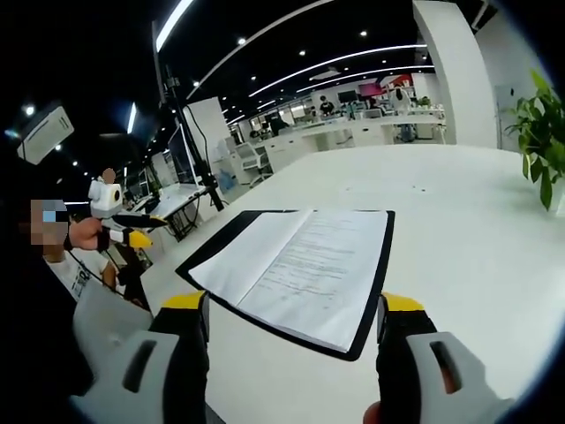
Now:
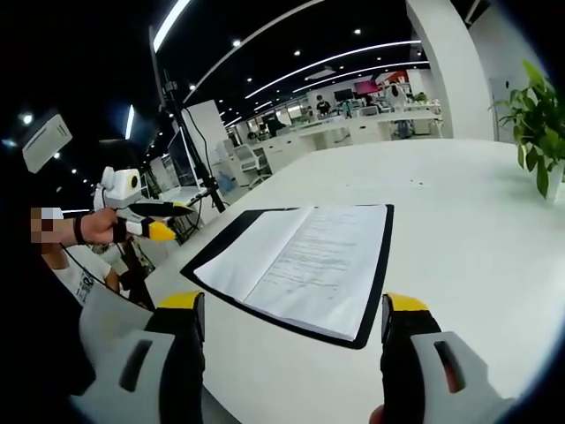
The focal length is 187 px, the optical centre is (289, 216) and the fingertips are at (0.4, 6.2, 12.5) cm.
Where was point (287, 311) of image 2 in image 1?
[281, 318]
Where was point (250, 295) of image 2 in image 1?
[243, 300]
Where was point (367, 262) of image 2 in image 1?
[365, 271]
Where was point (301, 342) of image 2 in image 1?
[295, 351]
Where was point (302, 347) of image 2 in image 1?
[296, 356]
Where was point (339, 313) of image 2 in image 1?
[334, 323]
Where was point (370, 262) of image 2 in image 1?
[368, 271]
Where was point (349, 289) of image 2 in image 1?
[345, 298]
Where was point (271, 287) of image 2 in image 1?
[265, 293]
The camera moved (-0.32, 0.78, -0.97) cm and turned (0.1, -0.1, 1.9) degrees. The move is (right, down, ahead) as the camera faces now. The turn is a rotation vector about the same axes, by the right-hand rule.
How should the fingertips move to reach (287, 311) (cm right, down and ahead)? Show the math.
Same point in image 1: (281, 318)
Lens distortion: too large to triangulate
Depth ≈ 23.8 cm
Right of the camera ≈ -0.3 cm
Down from the camera ≈ 13.4 cm
Offset = (right, down, depth) − fingertips = (-0.3, 13.4, 23.8) − (0.4, 6.2, 12.5) = (-0.7, 7.2, 11.3) cm
Between the fingers? no
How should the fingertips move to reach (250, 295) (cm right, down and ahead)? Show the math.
Same point in image 1: (243, 300)
Lens distortion: small
Corrected for the turn = (243, 300) rotated by (-0.1, 0.1, -1.9) degrees = (246, 302)
Shift in y = 302 − 295 = 7 px, too small to triangulate
Depth ≈ 28.8 cm
Right of the camera ≈ -6.6 cm
Down from the camera ≈ 13.3 cm
Offset = (right, down, depth) − fingertips = (-6.6, 13.3, 28.8) − (0.4, 6.2, 12.5) = (-7.0, 7.1, 16.3) cm
Between the fingers? no
